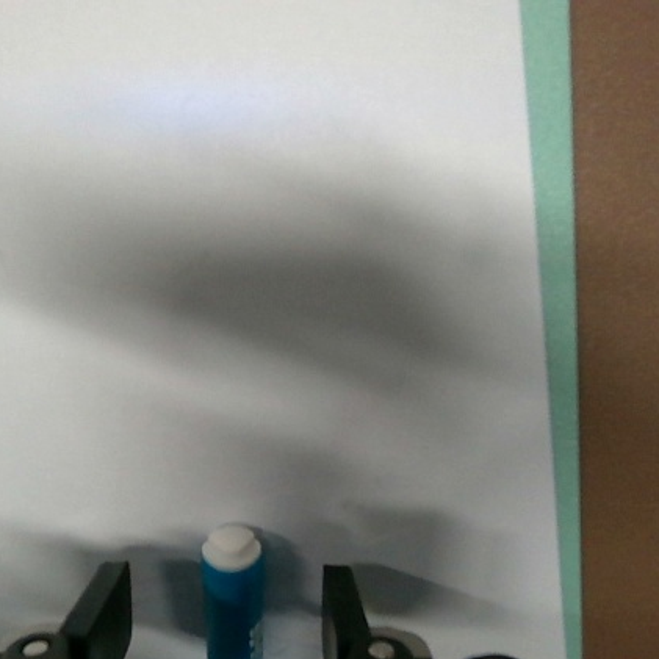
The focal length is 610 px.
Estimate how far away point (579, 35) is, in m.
0.126
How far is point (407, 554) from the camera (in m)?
0.161
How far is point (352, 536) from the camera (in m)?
0.160
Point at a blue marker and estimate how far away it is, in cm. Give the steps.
Location: (232, 551)
Edges: (207, 637), (260, 637)
Size in the image = 260 - 207 = 53 px
Physical size ≈ 1.4 cm
Depth = focal length * physical size / size in the image = 610 * 1.4 / 53 = 16.1 cm
